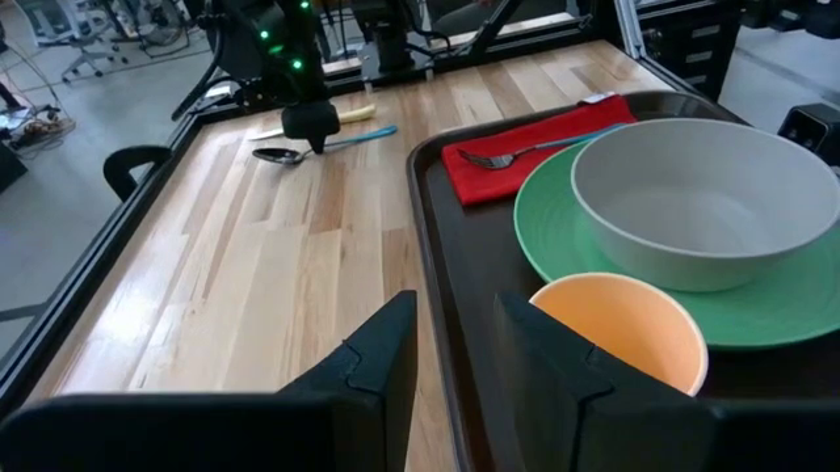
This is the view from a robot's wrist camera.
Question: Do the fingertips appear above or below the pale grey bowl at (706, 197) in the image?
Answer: Below

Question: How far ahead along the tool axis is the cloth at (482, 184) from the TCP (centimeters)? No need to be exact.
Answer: Approximately 36 centimeters

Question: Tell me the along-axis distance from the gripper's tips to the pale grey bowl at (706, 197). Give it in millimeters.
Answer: Approximately 267 millimeters

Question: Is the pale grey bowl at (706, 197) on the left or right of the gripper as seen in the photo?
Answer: Right

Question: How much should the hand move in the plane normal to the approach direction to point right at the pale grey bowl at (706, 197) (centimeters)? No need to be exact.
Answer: Right: 24 centimeters, down: 4 centimeters

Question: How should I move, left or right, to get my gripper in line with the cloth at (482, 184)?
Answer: Right

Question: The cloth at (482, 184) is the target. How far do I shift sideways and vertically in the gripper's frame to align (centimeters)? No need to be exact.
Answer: Right: 5 centimeters, down: 5 centimeters

